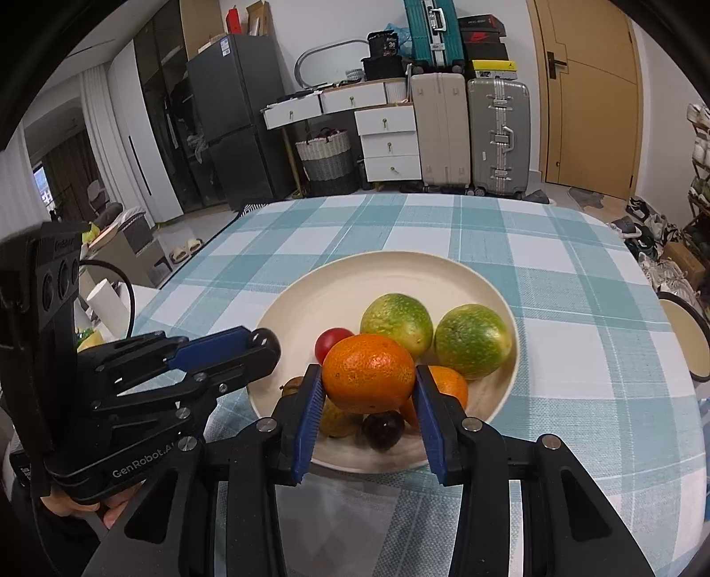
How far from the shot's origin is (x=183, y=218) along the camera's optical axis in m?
2.720

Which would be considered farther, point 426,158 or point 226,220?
point 226,220

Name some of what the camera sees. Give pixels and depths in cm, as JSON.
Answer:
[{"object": "orange tangerine", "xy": [368, 373], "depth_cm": 10.8}]

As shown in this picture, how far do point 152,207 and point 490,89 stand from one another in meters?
3.690

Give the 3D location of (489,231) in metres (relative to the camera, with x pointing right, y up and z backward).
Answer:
(0.162, 0.101, -0.329)

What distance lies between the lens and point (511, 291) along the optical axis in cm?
24.1

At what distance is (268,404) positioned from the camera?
0.171m

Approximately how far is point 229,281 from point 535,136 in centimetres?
273.7

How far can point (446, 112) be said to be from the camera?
1.248 metres

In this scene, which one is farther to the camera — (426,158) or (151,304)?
(426,158)

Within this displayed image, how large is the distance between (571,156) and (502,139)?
131.7 cm

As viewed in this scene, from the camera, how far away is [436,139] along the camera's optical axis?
54.37 inches

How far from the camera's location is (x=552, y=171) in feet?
6.447

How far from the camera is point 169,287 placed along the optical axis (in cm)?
36.8

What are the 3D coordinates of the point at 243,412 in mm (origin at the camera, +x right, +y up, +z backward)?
(-99, -84, -190)

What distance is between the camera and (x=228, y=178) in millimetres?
1929

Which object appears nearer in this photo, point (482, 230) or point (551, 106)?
point (482, 230)

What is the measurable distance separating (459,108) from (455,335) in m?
1.661
